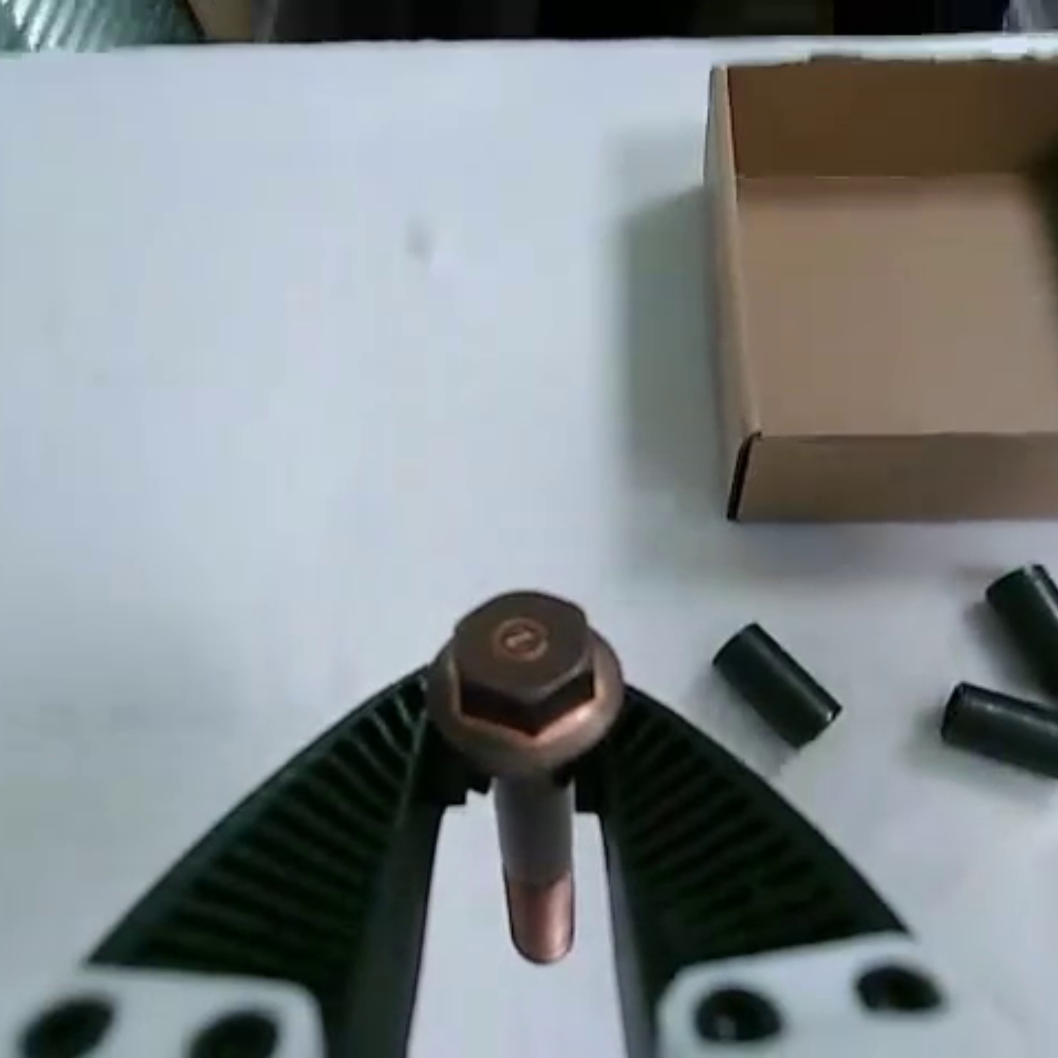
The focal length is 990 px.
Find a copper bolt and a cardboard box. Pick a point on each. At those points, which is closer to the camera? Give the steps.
Copper bolt: pixel (527, 682), depth ≈ 11.0 cm
Cardboard box: pixel (924, 219), depth ≈ 36.2 cm
Compare the depths: 11.0 < 36.2
Closer: copper bolt
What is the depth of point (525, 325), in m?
0.354
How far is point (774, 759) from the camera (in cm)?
27.6
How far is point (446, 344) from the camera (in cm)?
35.2
